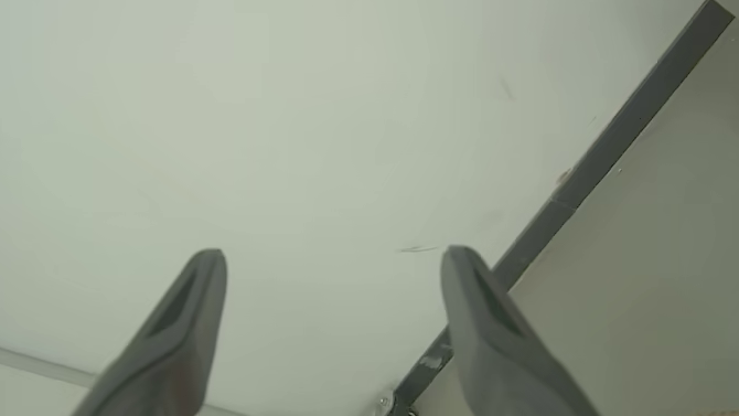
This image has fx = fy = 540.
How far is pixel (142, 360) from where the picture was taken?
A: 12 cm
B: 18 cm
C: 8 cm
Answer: C
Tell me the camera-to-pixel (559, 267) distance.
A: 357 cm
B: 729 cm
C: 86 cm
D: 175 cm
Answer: C
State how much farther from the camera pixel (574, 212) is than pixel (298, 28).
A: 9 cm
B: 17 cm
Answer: B
